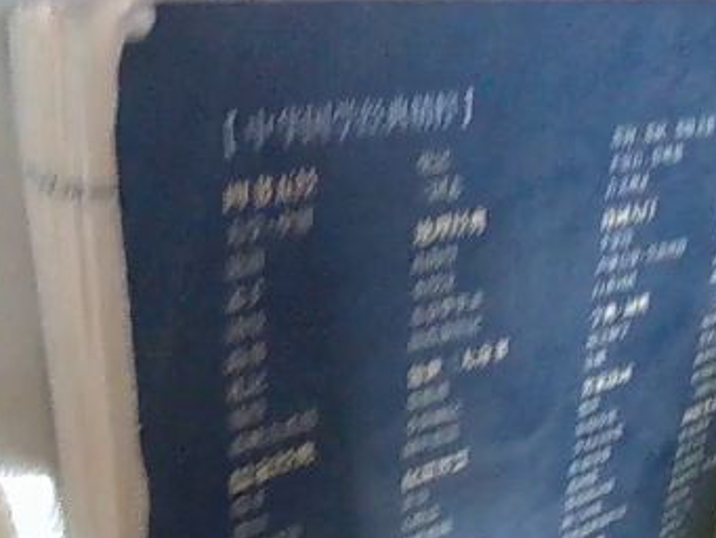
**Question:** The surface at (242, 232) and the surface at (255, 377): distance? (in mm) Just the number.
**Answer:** 16

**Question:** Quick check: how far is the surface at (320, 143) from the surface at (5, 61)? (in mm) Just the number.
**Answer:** 33

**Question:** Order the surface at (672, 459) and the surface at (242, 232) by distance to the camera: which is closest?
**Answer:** surface at (242, 232)

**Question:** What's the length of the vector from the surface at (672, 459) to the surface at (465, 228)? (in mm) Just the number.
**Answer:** 70

